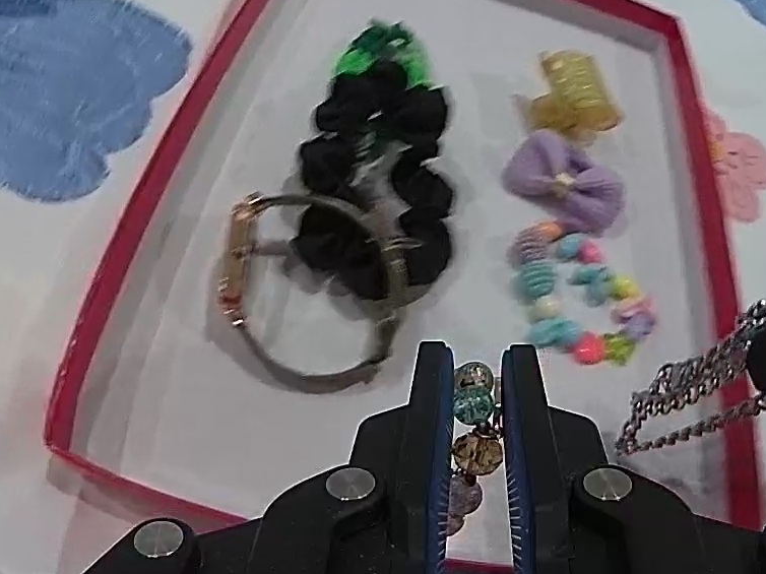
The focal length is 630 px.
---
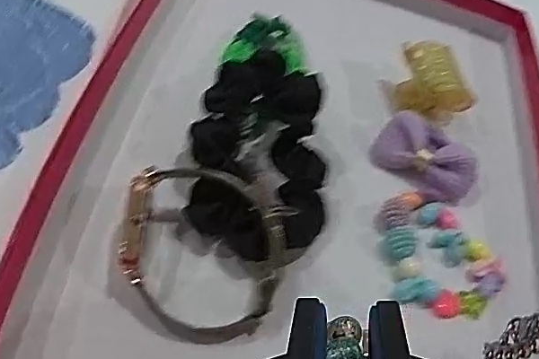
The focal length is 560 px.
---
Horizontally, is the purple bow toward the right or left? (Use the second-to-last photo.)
right
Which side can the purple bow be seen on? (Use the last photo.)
right
